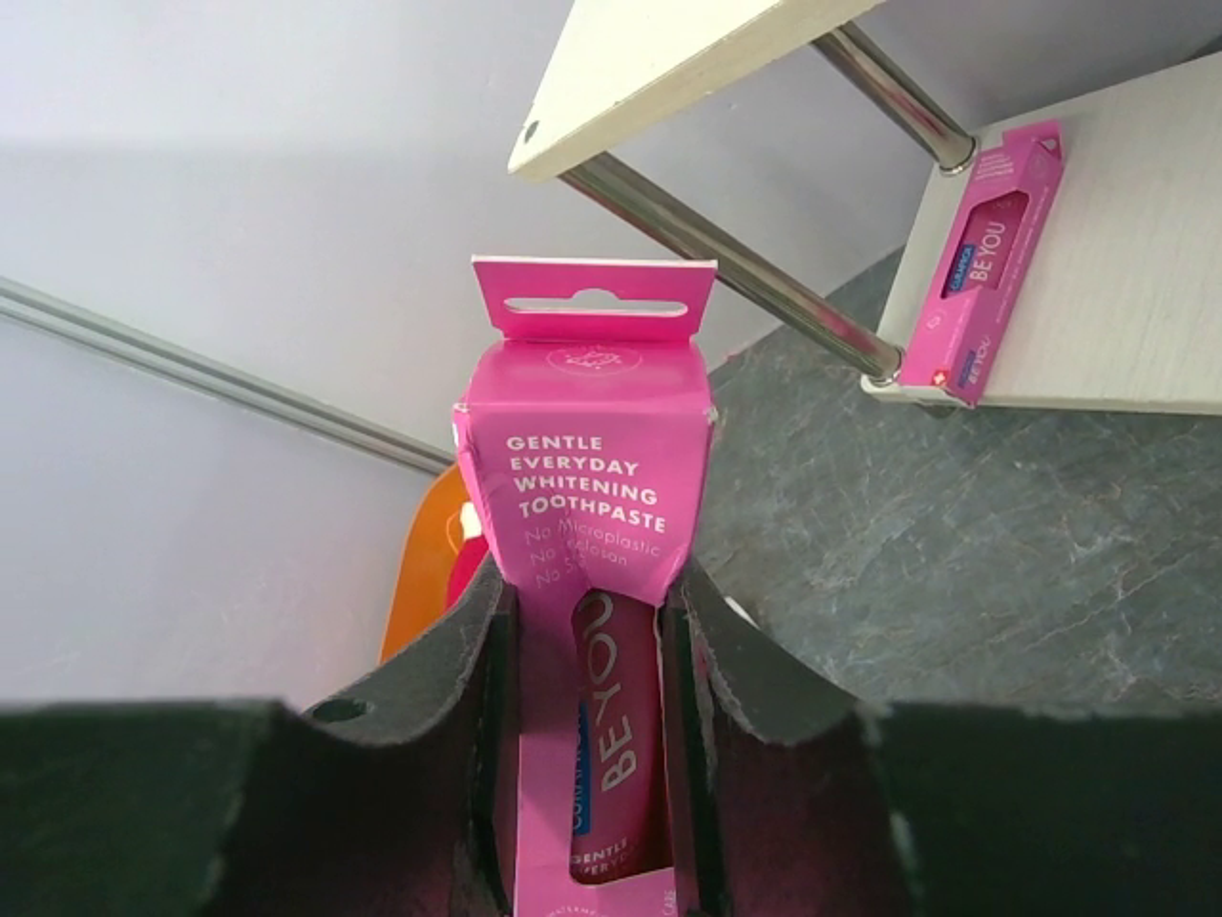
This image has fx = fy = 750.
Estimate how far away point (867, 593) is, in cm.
53.1
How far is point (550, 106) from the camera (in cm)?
35.8
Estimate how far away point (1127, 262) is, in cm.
39.1
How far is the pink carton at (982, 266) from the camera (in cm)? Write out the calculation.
True span ≈ 17.9 cm
Edge pixels: (934, 400), (1034, 125)
Apparent span = √((1034 − 934)² + (400 − 125)²) = 293 px
Depth = focal length × true span / apparent span = 750 × 17.9 / 293 = 45.8 cm
